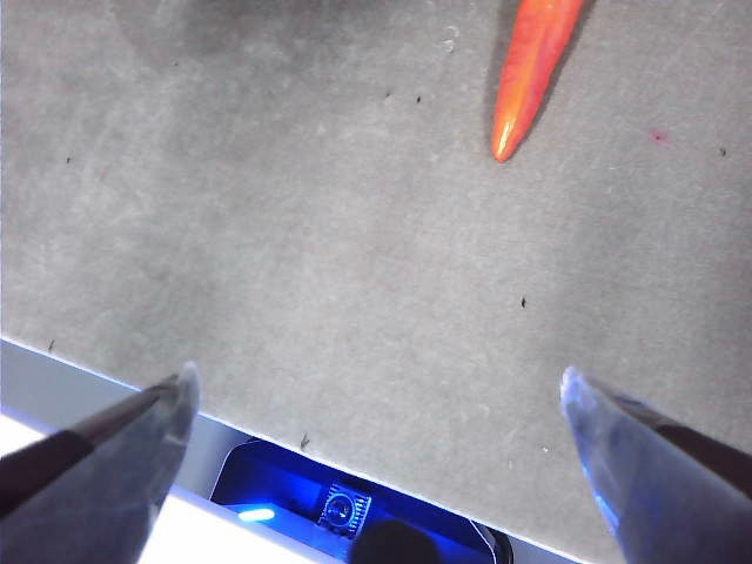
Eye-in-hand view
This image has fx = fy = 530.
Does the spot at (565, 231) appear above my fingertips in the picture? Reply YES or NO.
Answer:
YES
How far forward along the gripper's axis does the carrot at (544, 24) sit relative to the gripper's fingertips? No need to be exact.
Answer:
26 centimeters
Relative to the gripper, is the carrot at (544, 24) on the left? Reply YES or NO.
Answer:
NO
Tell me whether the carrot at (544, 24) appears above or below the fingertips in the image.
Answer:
above
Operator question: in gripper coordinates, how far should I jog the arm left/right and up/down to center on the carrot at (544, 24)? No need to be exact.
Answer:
right 10 centimeters / up 10 centimeters
